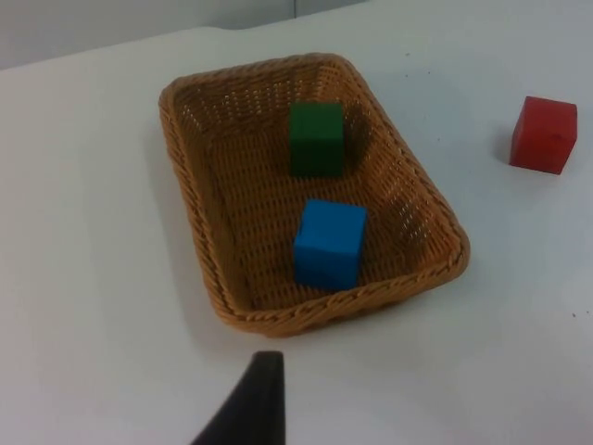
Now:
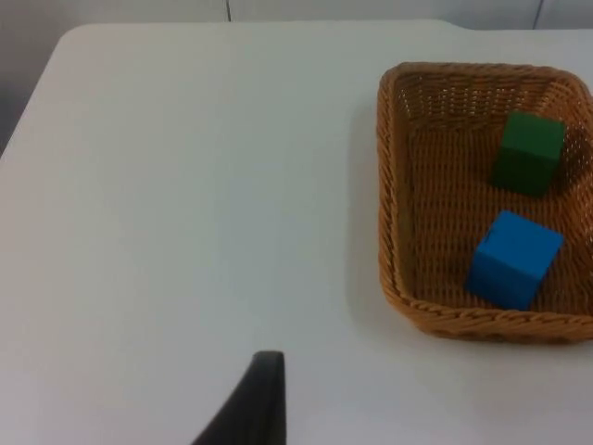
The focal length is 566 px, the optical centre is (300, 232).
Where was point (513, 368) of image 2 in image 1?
[359, 342]
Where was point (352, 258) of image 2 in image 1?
[182, 287]
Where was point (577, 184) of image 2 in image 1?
[368, 155]
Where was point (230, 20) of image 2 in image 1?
out of view
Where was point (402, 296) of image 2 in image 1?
[236, 313]
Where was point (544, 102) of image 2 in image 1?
[319, 86]
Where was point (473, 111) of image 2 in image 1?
[259, 110]
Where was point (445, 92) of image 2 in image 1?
[227, 98]
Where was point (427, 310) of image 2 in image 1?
[264, 319]
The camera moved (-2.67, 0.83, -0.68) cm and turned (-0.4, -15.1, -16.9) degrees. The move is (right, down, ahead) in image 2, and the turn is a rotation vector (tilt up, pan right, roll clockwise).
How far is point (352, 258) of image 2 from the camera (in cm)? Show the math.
Match in image 1: (182, 287)
Lens distortion: small
With the camera's turn undone = (182, 287) rotated by (0.4, 15.1, 16.9) degrees = (321, 268)
Shift in x = 321 − 352 = -31 px
Pixels from centre = 321 − 300 = 21 px
Depth = (focal length × move right − pixels from centre × move ahead) / shift = (566 × (-2.67) − 21 × (-0.68)) / (-31) = (-1511.22 − (-14.28)) / (-31) = -1496.94 / (-31) = 48.3 cm
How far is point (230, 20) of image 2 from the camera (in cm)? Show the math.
Match in image 1: out of view, so can't triangulate
Estimated depth ≈ 73.6 cm
